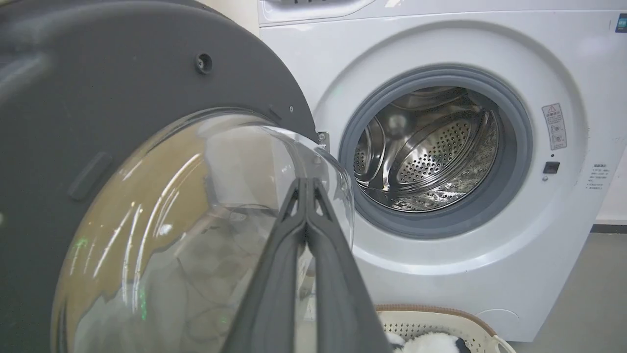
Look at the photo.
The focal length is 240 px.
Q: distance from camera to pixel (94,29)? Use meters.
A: ~0.121 meters
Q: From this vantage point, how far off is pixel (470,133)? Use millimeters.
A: ~715 millimeters
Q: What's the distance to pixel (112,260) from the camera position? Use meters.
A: ~0.146 meters
